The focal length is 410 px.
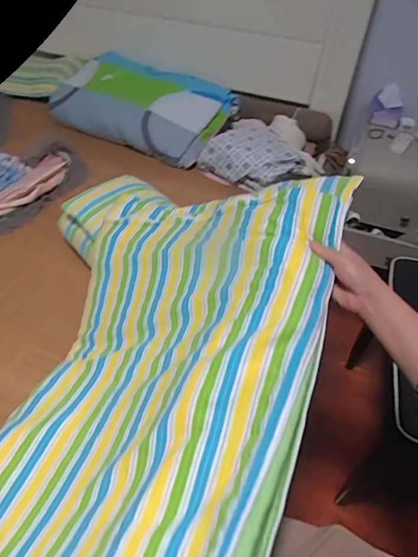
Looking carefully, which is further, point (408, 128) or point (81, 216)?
point (408, 128)

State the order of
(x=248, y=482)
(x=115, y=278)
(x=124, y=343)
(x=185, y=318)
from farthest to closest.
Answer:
1. (x=115, y=278)
2. (x=124, y=343)
3. (x=185, y=318)
4. (x=248, y=482)

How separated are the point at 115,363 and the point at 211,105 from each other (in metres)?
0.96

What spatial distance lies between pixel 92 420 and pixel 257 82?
156.0cm

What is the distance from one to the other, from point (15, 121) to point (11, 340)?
88.8 cm

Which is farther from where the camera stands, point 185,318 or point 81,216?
point 81,216

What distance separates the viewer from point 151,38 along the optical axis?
6.290 feet

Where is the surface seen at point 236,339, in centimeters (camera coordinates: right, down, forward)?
(3.5, 7.7, 51.4)

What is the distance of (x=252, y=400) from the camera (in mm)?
476

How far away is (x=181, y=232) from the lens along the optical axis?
71.4cm

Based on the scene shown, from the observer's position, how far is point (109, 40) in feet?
6.54

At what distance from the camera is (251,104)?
1424mm

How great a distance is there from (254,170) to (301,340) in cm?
78.3

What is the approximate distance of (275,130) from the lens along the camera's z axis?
134.3cm

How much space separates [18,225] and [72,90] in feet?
1.90

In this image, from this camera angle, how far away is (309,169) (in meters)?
1.28

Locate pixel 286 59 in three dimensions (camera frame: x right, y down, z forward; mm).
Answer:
(287, -816, 1513)

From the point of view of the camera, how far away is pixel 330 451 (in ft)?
3.54

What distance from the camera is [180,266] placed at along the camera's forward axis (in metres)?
0.66

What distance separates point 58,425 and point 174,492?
0.26 metres

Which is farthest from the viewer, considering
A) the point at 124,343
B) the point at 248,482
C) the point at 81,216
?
the point at 81,216

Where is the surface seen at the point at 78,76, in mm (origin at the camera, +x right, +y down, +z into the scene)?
(-463, -716, 1440)

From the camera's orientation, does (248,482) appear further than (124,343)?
No
